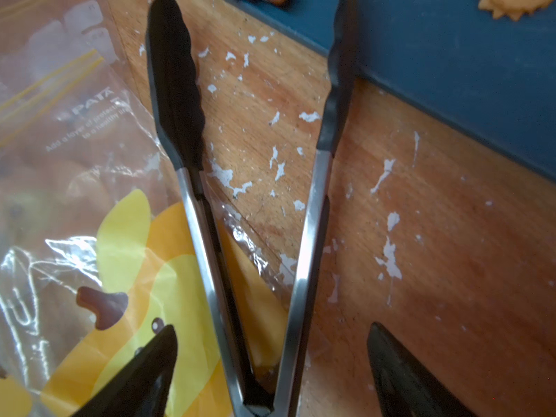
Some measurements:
(1) At what distance from the camera does point <364, 327> appear in centimetres? Answer in JSON.
Solution: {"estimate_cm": 12.6}
(2) Estimate the distance from the camera to point <236, 269>. Report lengths in centimetres. Answer in JSON.
Solution: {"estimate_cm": 13.4}
(3) How far are point <364, 327> and point <124, 274> from each other in centimetres? Answer in JSON.
Solution: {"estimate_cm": 12.9}
(4) Please determine how far apart point <0, 317> and point <236, 269> are. Report lengths in centimetres. Answer in JSON.
Solution: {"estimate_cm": 11.6}
